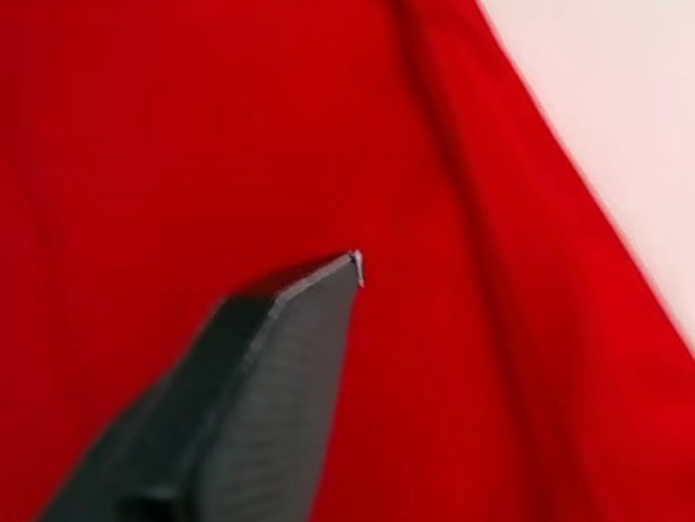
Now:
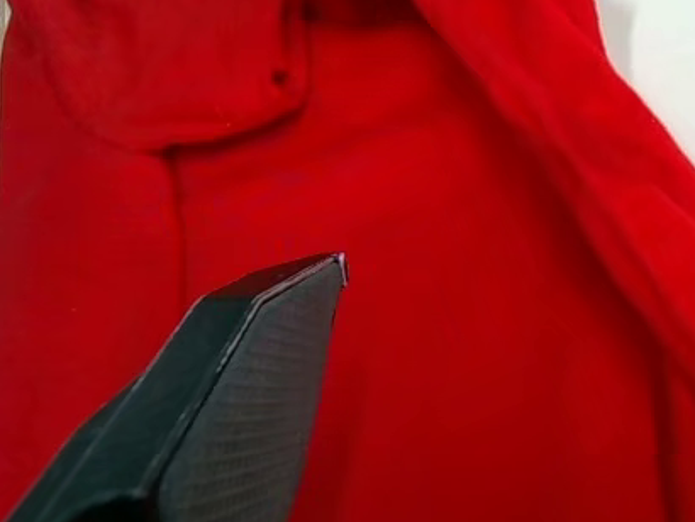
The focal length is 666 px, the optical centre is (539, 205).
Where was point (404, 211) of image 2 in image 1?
[208, 35]
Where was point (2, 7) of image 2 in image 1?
out of view
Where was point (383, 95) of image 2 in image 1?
out of view
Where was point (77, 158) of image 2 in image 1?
out of view
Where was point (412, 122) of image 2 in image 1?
out of view
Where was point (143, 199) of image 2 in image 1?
out of view
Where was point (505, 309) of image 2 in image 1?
[286, 105]
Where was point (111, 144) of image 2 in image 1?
out of view
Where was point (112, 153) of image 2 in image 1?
out of view
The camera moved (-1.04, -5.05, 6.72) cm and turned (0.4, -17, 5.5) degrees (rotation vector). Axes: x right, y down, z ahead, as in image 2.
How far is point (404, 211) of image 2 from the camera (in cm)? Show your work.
In image 1: (208, 35)
Lens distortion: small
With the camera's turn undone = (208, 35) rotated by (-0.4, 17, -5.5) degrees = (416, 76)
Parallax in y = 76 - 211 = -135 px
Pixels from centre = 76 - 205 = -129 px
Depth = (focal length * move down - pixels from centre * move ahead) / parallax = (666 * (-5.05) - (-129) * 6.72) / (-135) = (-3363.3 - (-866.88)) / (-135) = -2496.42 / (-135) = 18.5 cm
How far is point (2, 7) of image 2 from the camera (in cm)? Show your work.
In image 1: out of view, so can't triangulate
Depth ~ 27.6 cm
